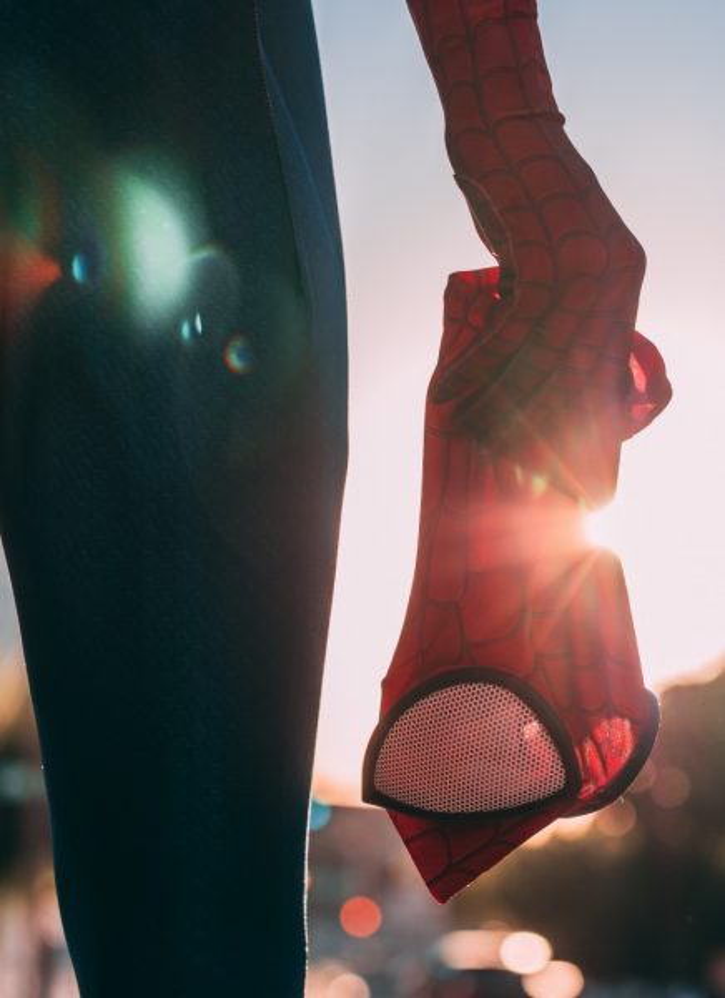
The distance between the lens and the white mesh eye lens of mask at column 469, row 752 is 97.5 cm.
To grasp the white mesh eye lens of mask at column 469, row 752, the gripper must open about 9.0 cm.
